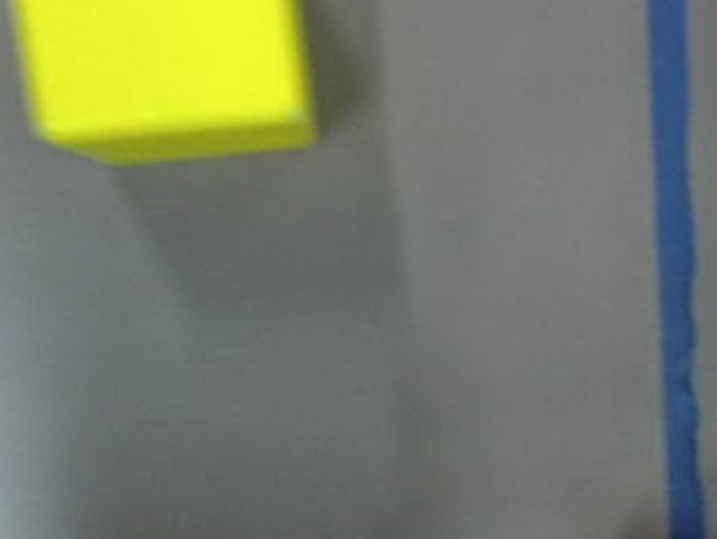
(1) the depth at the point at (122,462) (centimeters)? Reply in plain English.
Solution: 25.8 centimeters.
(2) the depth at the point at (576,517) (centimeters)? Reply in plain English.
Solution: 25.6 centimeters.
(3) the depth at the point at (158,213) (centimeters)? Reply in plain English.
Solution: 25.5 centimeters.
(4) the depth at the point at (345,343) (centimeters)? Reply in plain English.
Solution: 25.6 centimeters.
